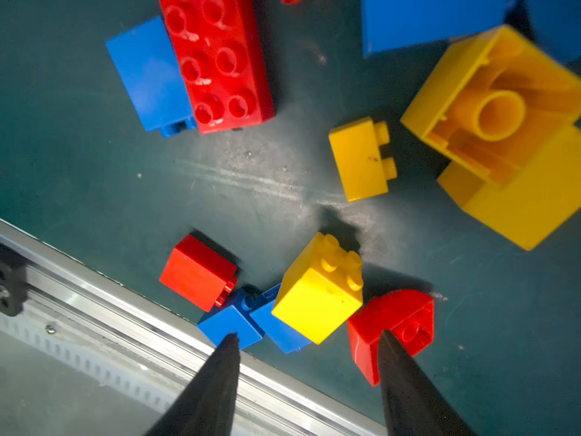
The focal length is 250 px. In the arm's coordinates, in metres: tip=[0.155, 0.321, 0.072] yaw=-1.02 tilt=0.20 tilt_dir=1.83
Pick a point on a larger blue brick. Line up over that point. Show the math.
Larger blue brick: at (140, 49)
Going straight down, the gripper lands at: (311, 288)
Error right in the image ≈ -0.080 m
Error up in the image ≈ 0.101 m
Image right, in the arm's axes = (cos(yaw), sin(yaw)) = (cos(-1.02), sin(-1.02)) = (0.523, -0.852)
Image up, in the arm's axes = (-sin(yaw), cos(yaw)) = (0.852, 0.523)
Move = error right * image right + error up * image up = -0.080 * (0.523, -0.852) + 0.101 * (0.852, 0.523) = (0.044, 0.121) m
Goal = tip + move = (0.155, 0.321) + (0.044, 0.121) = (0.199, 0.442) m
Length of the move = sqrt(0.044^2 + 0.121^2) = 0.129 m
Already lined up (within 0.02 m)? 0.129 >= 0.02, so no
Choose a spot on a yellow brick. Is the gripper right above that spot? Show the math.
Yellow brick: at (319, 297)
Going straight down, the gripper lands at: (311, 288)
Error right in the image ≈ 0.004 m
Error up in the image ≈ -0.005 m
Image right, in the arm's axes = (cos(yaw), sin(yaw)) = (cos(-1.02), sin(-1.02)) = (0.523, -0.852)
Image up, in the arm's axes = (-sin(yaw), cos(yaw)) = (0.852, 0.523)
Move = error right * image right + error up * image up = 0.004 * (0.523, -0.852) + (-0.005) * (0.852, 0.523) = (-0.002, -0.006) m
Goal = tip + move = (0.155, 0.321) + (-0.002, -0.006) = (0.153, 0.315) m
Length of the move = sqrt((-0.002)^2 + (-0.006)^2) = 0.006 m
Lined up (within 0.02 m)? 0.006 < 0.02, so yes
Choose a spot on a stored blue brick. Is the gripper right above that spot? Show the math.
Stored blue brick: at (229, 318)
Going straight down, the gripper lands at: (311, 288)
Error right in the image ≈ -0.057 m
Error up in the image ≈ -0.045 m
Image right, in the arm's axes = (cos(yaw), sin(yaw)) = (cos(-1.02), sin(-1.02)) = (0.523, -0.852)
Image up, in the arm's axes = (-sin(yaw), cos(yaw)) = (0.852, 0.523)
Move = error right * image right + error up * image up = -0.057 * (0.523, -0.852) + (-0.045) * (0.852, 0.523) = (-0.068, 0.025) m
Goal = tip + move = (0.155, 0.321) + (-0.068, 0.025) = (0.087, 0.346) m
Length of the move = sqrt((-0.068)^2 + 0.025^2) = 0.072 m
Lined up (within 0.02 m)? 0.072 >= 0.02, so no
